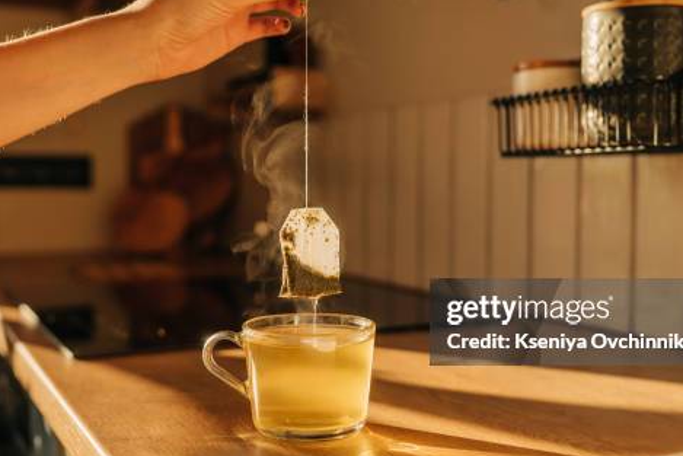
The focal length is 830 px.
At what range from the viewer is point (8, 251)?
8.06 feet

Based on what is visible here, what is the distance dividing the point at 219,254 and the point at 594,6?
168 centimetres

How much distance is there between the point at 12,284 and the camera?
1757 millimetres

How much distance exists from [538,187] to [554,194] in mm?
40

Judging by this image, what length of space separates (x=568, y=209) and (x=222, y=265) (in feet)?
3.75

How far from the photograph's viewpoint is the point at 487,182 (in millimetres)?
1480

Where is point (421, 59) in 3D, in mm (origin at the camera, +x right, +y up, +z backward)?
(160, 338, -1662)

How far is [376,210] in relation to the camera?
6.01ft

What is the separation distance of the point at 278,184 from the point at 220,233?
1.36 meters

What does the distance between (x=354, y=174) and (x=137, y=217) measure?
2.68ft

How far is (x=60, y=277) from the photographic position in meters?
1.93

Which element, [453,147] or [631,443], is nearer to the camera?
[631,443]

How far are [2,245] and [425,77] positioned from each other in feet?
4.75

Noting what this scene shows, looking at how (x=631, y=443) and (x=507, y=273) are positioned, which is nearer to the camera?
(x=631, y=443)

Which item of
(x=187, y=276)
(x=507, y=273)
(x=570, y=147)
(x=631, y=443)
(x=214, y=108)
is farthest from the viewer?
(x=214, y=108)

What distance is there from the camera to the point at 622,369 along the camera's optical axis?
0.96m

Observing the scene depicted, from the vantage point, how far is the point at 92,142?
2.55 metres

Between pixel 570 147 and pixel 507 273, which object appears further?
pixel 507 273

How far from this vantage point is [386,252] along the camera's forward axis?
1.80m

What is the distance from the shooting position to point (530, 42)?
4.46 feet

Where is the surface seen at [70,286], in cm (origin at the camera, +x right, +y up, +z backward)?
(-57, -12, -174)

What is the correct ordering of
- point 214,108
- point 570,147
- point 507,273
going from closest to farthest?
point 570,147, point 507,273, point 214,108

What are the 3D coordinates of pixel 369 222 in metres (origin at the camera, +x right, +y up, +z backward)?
(0.06, 0.01, -1.86)
